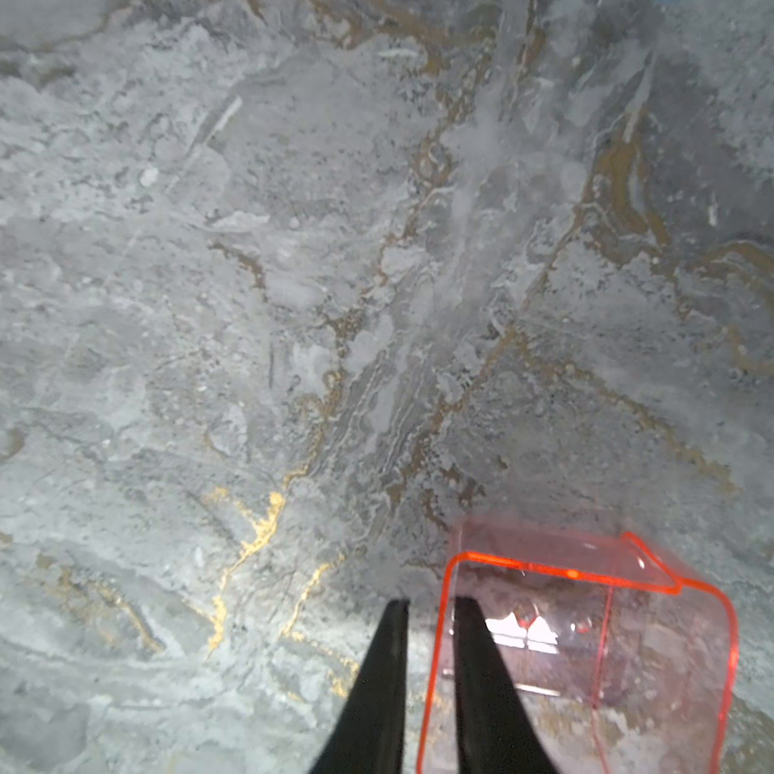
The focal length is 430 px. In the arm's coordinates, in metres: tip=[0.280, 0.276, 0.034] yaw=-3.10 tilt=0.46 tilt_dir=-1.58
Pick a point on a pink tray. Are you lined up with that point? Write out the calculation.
Pink tray: at (586, 642)
Where the gripper would land: (437, 575)
Gap right in the image ≈ 0.042 m
Gap up in the image ≈ -0.018 m
Image right, in the arm's axes = (cos(yaw), sin(yaw)) = (cos(-3.10), sin(-3.10)) = (-0.999, -0.042)
Image up, in the arm's axes = (-sin(yaw), cos(yaw)) = (0.042, -0.999)
Move = gap right × image right + gap up × image up = 0.042 × (-0.999, -0.042) + (-0.018) × (0.042, -0.999) = (-0.043, 0.016) m
Goal = tip + move = (0.280, 0.276) + (-0.043, 0.016) = (0.237, 0.292) m
Distance to move = √((-0.043)² + 0.016²) = 0.046 m
Lined up (within 0.02 m)? 0.046 ≥ 0.02, so no
